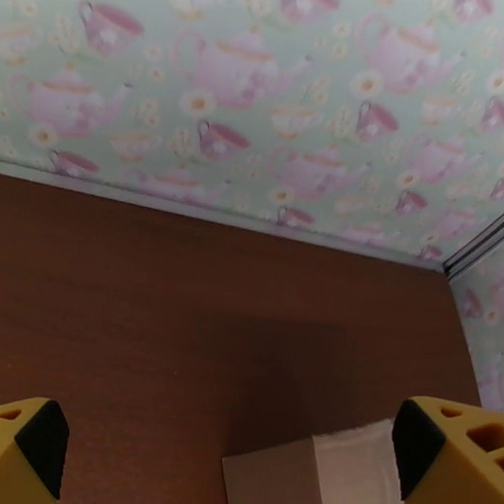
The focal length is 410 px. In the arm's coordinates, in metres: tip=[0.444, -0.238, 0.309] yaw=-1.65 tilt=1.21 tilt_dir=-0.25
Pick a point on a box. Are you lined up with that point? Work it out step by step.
Box: pixel (313, 472)
Going straight down, the gripper lands at: (91, 465)
Gap right in the image ≈ 0.120 m
Gap up in the image ≈ -0.005 m
Image right, in the arm's axes = (cos(yaw), sin(yaw)) = (cos(-1.65), sin(-1.65)) = (-0.079, -0.997)
Image up, in the arm's axes = (-sin(yaw), cos(yaw)) = (0.997, -0.079)
Move = gap right × image right + gap up × image up = 0.120 × (-0.079, -0.997) + (-0.005) × (0.997, -0.079) = (-0.014, -0.119) m
Target = tip + move = (0.444, -0.238) + (-0.014, -0.119) = (0.430, -0.357) m
Length of the move = √((-0.014)² + (-0.119)²) = 0.120 m
Lined up (within 0.02 m)? 0.120 ≥ 0.02, so no
